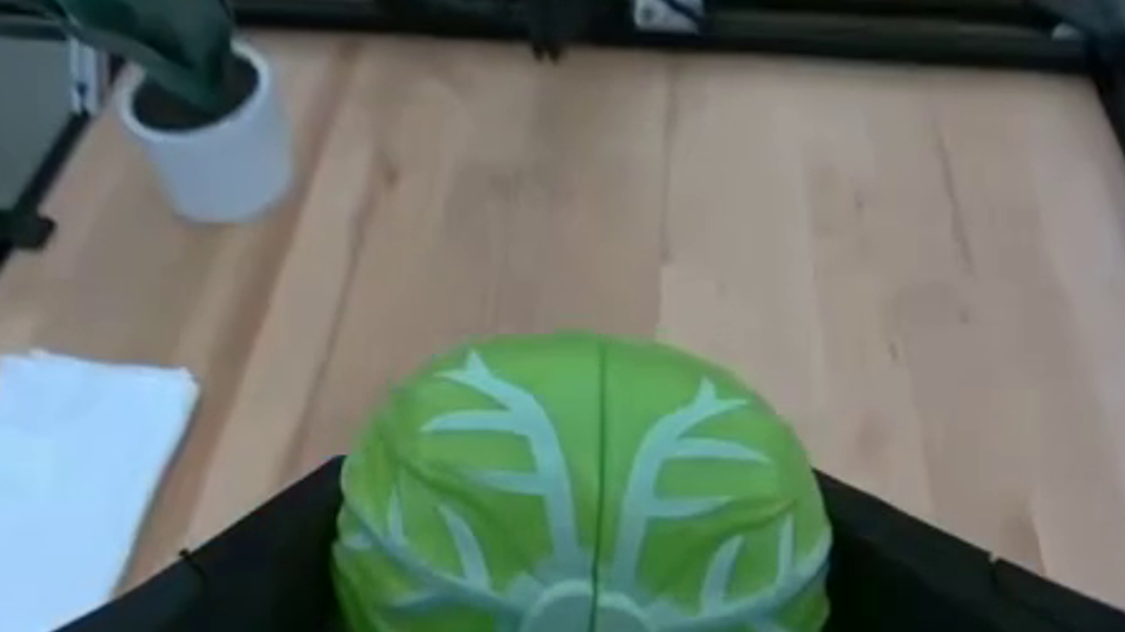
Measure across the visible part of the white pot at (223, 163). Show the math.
Physical span ≈ 9.0 cm
Opposite edges: (152, 162), (286, 116)
Span in pixels = √((286 - 152)² + (162 - 116)²) = 142 px
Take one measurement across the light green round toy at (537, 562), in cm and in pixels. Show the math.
Physical span ≈ 4.9 cm
Opposite edges: (334, 562), (825, 562)
Span in pixels = 825 - 334 = 491 px
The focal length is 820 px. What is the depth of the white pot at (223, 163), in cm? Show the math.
Distance = focal length · physical span / span in pixels = 820 · 9.0 / 142 = 52.0 cm
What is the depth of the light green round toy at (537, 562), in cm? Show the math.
Distance = focal length · physical span / span in pixels = 820 · 4.9 / 491 = 8.2 cm
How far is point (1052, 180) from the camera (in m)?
0.55
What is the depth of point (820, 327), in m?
0.49
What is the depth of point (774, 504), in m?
0.08
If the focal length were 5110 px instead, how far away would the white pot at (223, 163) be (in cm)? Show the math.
Distance = focal length · physical span / span in pixels = 5110 · 9.0 / 142 = 323.9 cm
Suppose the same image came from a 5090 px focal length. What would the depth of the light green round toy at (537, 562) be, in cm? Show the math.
Distance = focal length · physical span / span in pixels = 5090 · 4.9 / 491 = 50.8 cm
